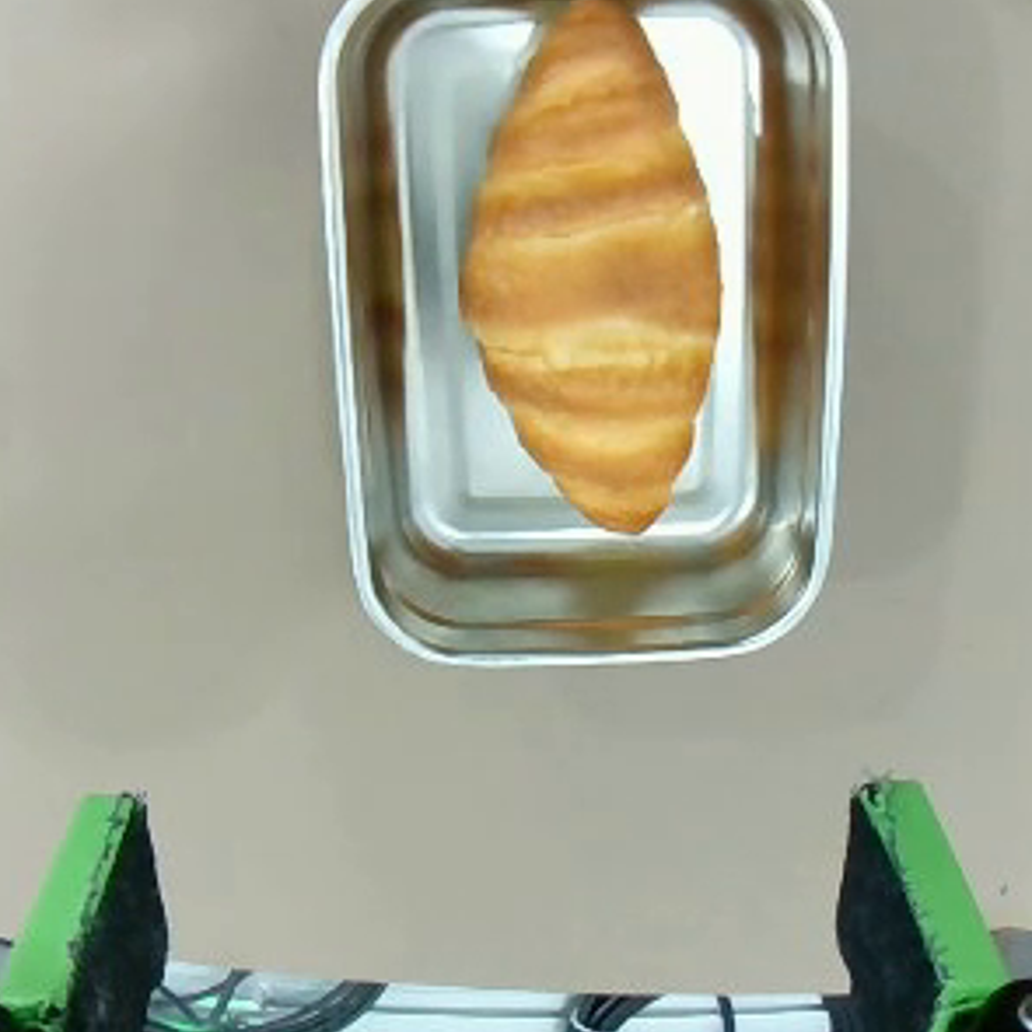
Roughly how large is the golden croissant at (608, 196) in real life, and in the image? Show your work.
Physical span ≈ 12.3 cm
Edge pixels: (556, 480), (640, 30)
Span in the image = √((640 - 556)² + (480 - 30)²) = 458 px
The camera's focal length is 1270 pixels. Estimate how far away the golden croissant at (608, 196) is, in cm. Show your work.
Depth = focal length × physical span / span in the image = 1270 × 12.3 / 458 = 34.1 cm
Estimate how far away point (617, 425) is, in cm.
33.3
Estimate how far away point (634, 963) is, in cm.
44.9
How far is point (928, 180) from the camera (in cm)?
34.5
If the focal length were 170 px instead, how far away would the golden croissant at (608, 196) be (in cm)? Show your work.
Depth = focal length × physical span / span in the image = 170 × 12.3 / 458 = 4.6 cm
